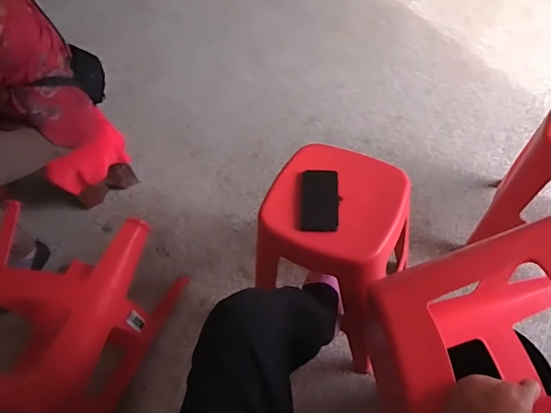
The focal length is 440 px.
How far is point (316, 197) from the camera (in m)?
0.953
